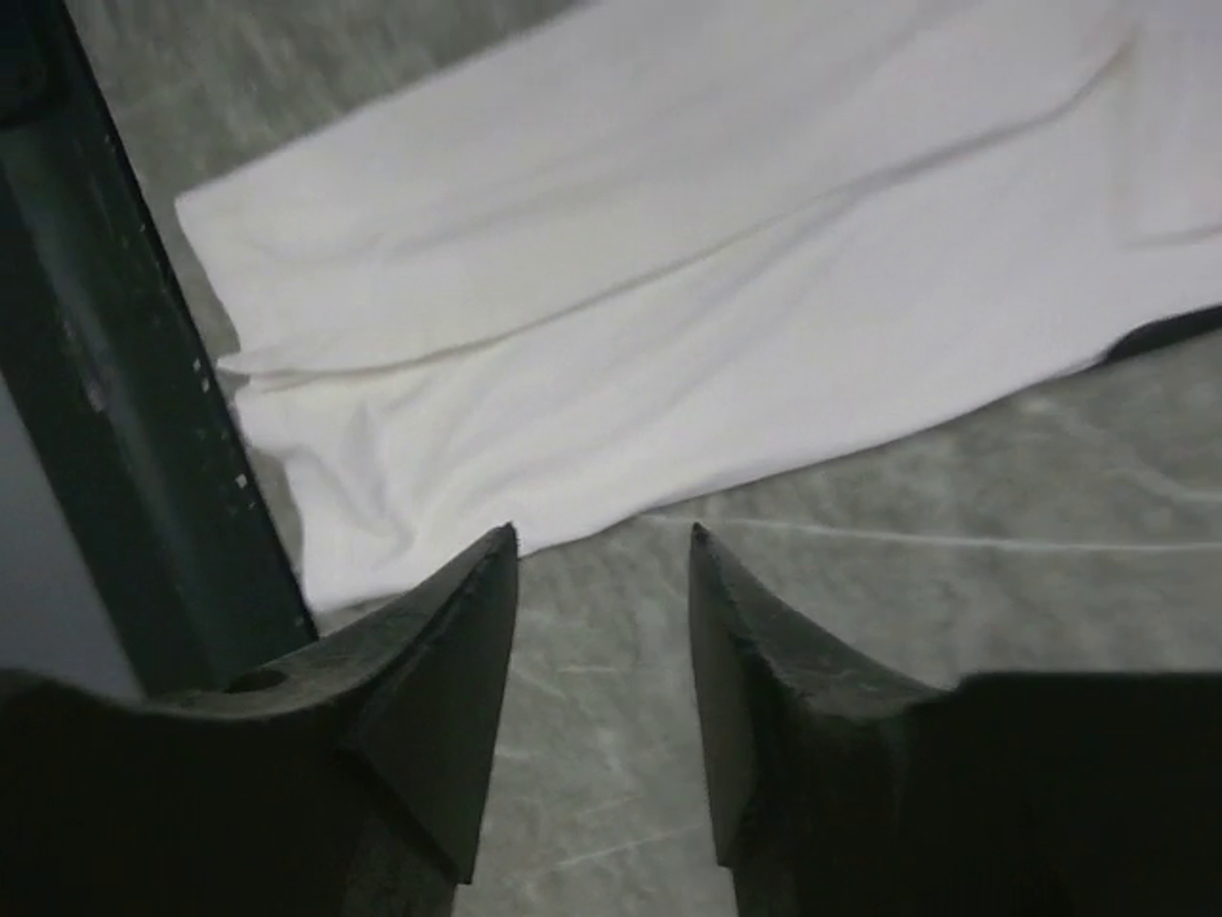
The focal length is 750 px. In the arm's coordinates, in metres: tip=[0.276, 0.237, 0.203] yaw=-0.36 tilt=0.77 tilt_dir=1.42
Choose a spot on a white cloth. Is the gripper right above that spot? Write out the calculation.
White cloth: at (676, 249)
Spot straight below the gripper: (702, 443)
Error right in the image ≈ -0.012 m
Error up in the image ≈ 0.084 m
Image right, in the arm's axes = (cos(yaw), sin(yaw)) = (cos(-0.36), sin(-0.36)) = (0.936, -0.352)
Image up, in the arm's axes = (-sin(yaw), cos(yaw)) = (0.352, 0.936)
Move = error right × image right + error up × image up = -0.012 × (0.936, -0.352) + 0.084 × (0.352, 0.936) = (0.018, 0.083) m
Goal = tip + move = (0.276, 0.237) + (0.018, 0.083) = (0.294, 0.320) m
Distance to move = √(0.018² + 0.083²) = 0.085 m
Lined up (within 0.02 m)? 0.085 ≥ 0.02, so no
